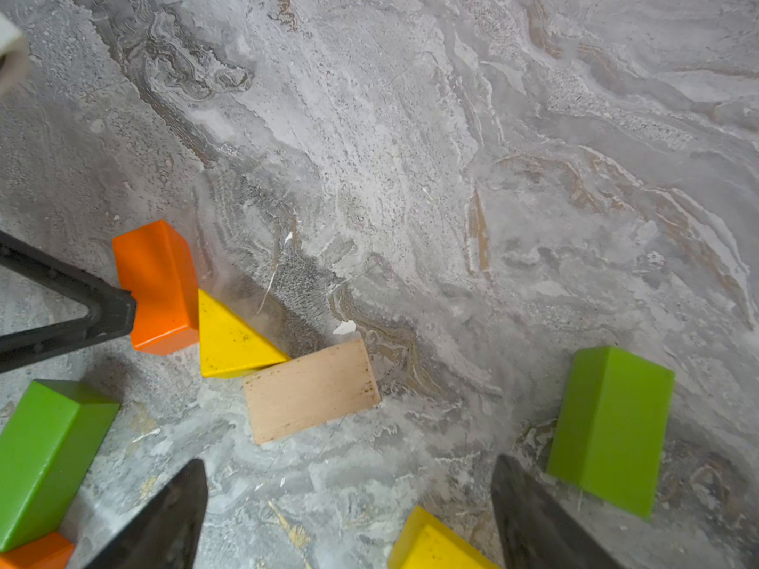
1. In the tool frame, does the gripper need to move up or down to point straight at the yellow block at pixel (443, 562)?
down
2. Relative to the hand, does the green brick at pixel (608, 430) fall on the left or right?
right
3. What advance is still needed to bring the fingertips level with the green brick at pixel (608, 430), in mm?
49 mm
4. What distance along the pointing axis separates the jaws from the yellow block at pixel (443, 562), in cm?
1.8 cm
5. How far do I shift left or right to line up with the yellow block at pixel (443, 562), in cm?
right: 3.6 cm
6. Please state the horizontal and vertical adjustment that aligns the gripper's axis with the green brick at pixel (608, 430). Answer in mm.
right: 110 mm, then down: 37 mm
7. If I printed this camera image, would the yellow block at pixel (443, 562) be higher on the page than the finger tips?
no
